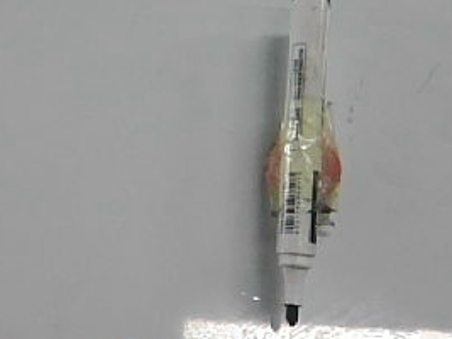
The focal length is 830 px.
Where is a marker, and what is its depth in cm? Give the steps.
Position in the image: (305, 160)
Edge pixels: (273, 151), (336, 151)
Size in pixels = 336 - 273 = 63 px
Real size ~ 2.5 cm
Depth = focal length * real size / size in pixels = 830 * 2.5 / 63 = 32.9 cm
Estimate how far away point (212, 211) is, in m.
0.335
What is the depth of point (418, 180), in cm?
34.2
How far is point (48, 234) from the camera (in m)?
0.329
